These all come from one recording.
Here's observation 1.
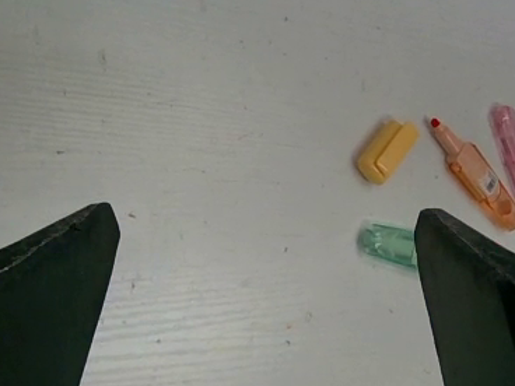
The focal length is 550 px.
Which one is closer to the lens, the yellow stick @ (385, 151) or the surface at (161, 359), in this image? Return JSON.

{"estimate": "surface at (161, 359)"}

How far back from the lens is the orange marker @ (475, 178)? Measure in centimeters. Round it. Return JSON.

{"estimate_cm": 39}

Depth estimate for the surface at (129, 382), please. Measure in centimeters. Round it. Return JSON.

{"estimate_cm": 29}

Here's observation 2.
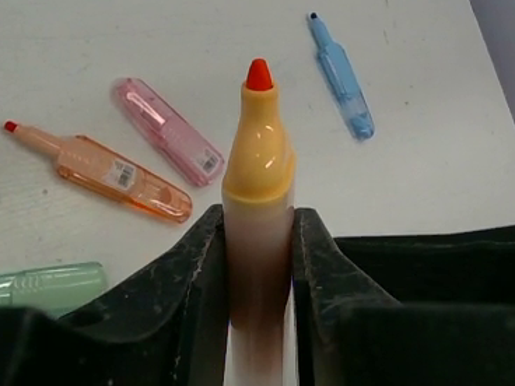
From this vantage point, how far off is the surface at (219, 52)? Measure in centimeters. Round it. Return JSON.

{"estimate_cm": 40}

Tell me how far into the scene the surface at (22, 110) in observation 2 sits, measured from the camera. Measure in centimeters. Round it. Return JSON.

{"estimate_cm": 31}

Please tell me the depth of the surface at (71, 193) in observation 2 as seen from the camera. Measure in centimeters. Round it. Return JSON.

{"estimate_cm": 32}

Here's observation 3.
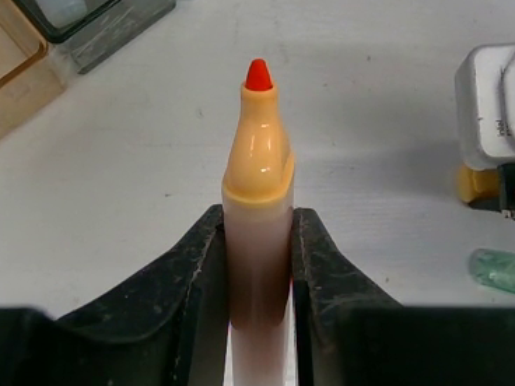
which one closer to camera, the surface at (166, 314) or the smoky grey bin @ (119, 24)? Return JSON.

{"estimate": "surface at (166, 314)"}

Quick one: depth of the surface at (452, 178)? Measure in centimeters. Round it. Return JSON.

{"estimate_cm": 34}

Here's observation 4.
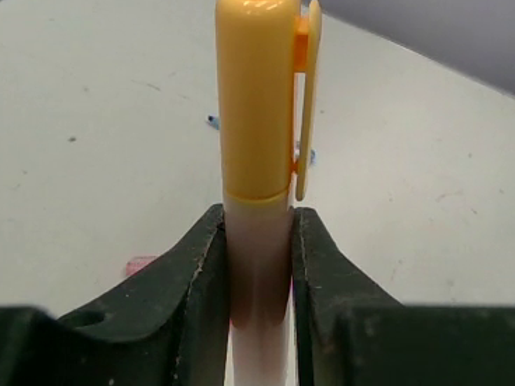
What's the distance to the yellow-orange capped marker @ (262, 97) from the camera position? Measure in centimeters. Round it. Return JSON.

{"estimate_cm": 10}

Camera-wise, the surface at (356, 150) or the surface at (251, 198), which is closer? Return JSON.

{"estimate": "surface at (251, 198)"}

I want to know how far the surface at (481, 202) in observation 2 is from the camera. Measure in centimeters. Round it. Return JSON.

{"estimate_cm": 56}

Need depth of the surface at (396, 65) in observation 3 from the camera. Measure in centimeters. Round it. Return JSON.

{"estimate_cm": 34}

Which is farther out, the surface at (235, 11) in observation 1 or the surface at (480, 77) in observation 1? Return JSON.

{"estimate": "surface at (480, 77) in observation 1"}

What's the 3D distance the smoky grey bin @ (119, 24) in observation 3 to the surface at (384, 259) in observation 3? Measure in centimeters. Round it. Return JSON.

{"estimate_cm": 20}

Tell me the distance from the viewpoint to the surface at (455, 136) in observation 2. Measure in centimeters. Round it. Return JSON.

{"estimate_cm": 56}

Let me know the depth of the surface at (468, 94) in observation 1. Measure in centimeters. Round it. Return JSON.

{"estimate_cm": 40}

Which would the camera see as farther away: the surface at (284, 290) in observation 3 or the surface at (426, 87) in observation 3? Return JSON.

{"estimate": "surface at (426, 87) in observation 3"}

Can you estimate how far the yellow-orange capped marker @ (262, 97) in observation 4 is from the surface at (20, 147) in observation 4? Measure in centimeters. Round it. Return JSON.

{"estimate_cm": 47}

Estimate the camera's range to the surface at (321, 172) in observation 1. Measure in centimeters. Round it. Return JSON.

{"estimate_cm": 34}

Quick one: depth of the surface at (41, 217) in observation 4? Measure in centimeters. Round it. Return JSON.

{"estimate_cm": 47}

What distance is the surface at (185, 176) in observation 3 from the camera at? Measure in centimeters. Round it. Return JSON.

{"estimate_cm": 32}

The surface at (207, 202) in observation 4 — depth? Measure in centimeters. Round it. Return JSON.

{"estimate_cm": 51}

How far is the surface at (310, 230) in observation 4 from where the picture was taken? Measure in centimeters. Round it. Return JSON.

{"estimate_cm": 12}

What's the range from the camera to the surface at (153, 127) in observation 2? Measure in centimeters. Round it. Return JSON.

{"estimate_cm": 35}

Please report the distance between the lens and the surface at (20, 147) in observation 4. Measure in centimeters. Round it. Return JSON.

{"estimate_cm": 52}

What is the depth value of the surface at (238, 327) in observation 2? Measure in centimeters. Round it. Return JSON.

{"estimate_cm": 14}

